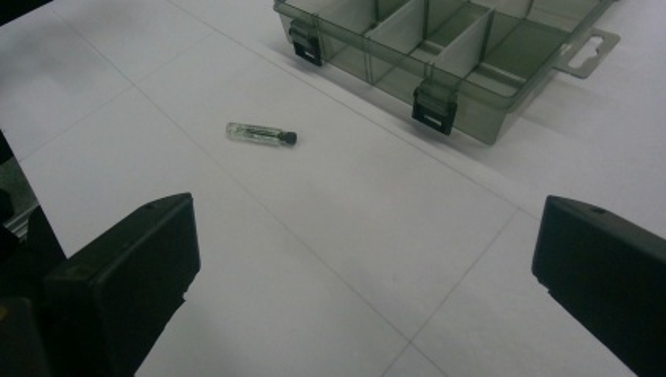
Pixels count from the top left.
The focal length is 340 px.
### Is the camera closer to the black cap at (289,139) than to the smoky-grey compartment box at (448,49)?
No

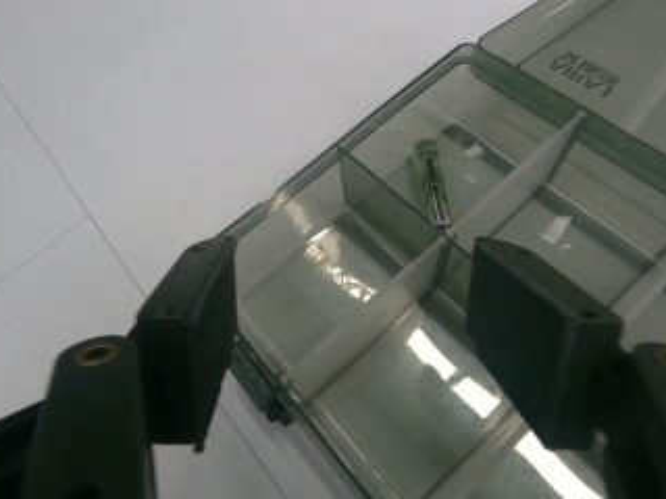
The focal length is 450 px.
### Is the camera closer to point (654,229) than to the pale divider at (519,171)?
No

